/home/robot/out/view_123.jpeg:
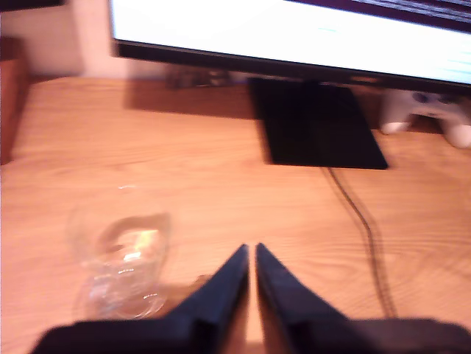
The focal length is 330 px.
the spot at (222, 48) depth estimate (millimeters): 347
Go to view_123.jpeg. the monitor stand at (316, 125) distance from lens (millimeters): 508
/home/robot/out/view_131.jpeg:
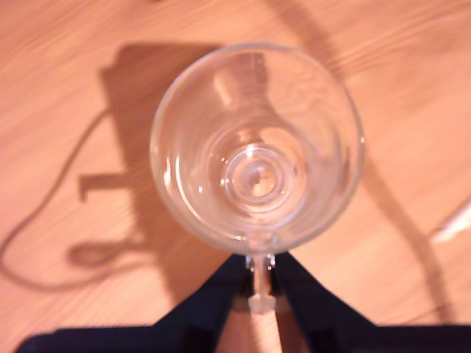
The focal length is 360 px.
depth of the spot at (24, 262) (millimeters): 282
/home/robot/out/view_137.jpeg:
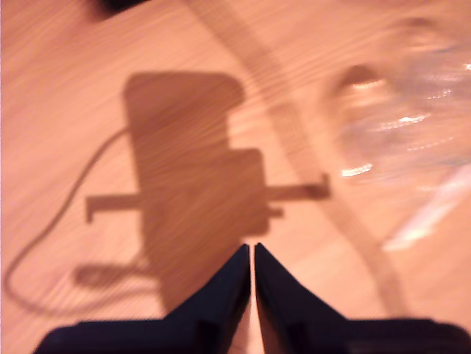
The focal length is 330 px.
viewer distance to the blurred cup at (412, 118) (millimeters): 287
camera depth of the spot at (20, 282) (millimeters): 249
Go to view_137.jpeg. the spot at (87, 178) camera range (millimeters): 264
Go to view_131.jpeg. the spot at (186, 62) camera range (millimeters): 304
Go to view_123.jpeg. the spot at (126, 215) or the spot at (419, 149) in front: spot at (126, 215)
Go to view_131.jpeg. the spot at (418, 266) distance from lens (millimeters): 288
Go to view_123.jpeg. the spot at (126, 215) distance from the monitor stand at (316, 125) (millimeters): 308
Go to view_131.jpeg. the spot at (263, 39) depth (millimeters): 308
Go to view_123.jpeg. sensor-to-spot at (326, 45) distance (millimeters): 363
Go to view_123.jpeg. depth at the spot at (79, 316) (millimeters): 279
